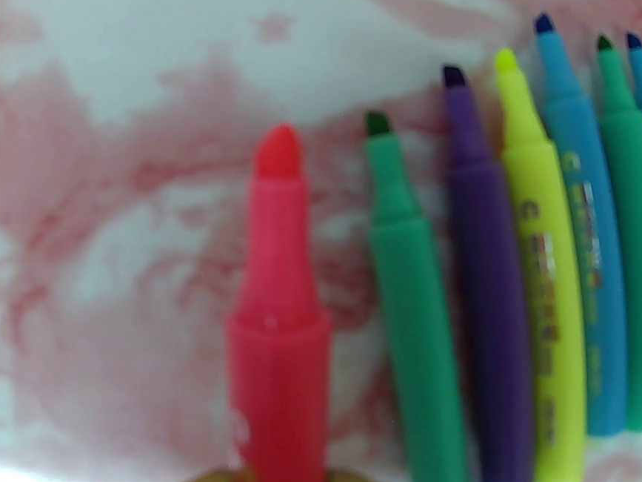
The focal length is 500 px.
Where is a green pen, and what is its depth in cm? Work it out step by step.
Location: (401, 233)
Edges: (384, 323), (447, 313)
Span in pixels = √((447 - 384)² + (323 - 313)²) = 64 px
True span ≈ 1.4 cm
Distance from the camera = focal length × true span / span in pixels = 500 × 1.4 / 64 = 10.9 cm
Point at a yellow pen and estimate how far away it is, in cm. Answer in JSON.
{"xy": [530, 159], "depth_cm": 10.4}
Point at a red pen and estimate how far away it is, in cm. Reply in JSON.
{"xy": [280, 328], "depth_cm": 6.7}
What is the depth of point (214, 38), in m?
0.114
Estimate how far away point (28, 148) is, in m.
0.113
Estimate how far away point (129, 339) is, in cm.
11.5
